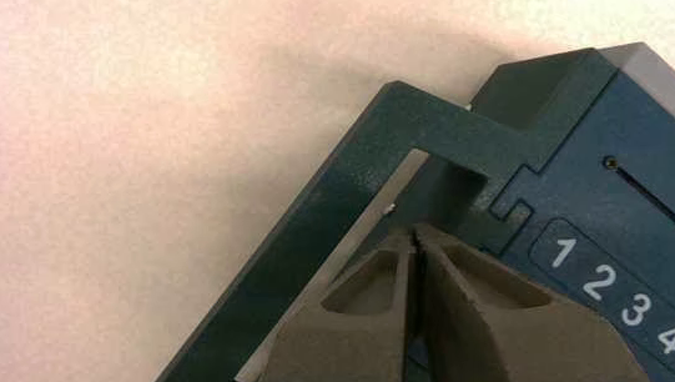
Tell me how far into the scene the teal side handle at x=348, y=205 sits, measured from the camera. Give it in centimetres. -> ~14.9 cm
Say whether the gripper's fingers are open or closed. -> The gripper's fingers are closed, with their tips together.
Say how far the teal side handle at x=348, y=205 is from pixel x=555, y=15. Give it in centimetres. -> ~14.9 cm
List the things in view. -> A dark blue-green device with numbers on it, two gripper fingers and a pale surface are in view.
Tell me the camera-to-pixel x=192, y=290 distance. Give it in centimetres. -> ~24.1 cm
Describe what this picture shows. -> A gripper's two fingers reach over a dark blue-green device with a frame-like side part and white numbers, resting on a pale surface.
